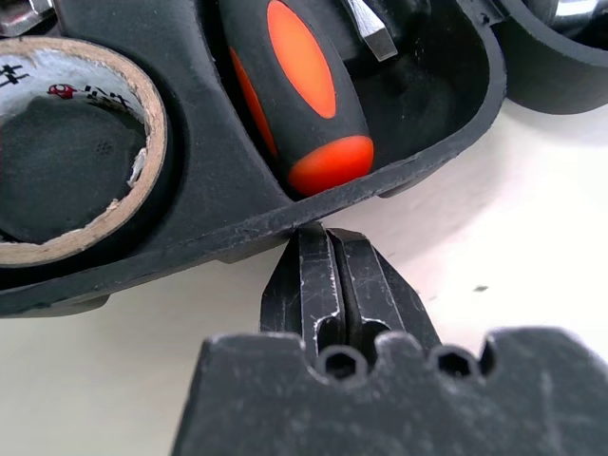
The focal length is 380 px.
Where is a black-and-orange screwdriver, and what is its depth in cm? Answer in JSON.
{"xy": [296, 85], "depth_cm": 8.8}
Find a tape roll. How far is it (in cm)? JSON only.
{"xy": [58, 68], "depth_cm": 9.2}
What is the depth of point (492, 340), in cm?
5.1
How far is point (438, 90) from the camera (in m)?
0.111
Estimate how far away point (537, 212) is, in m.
0.117
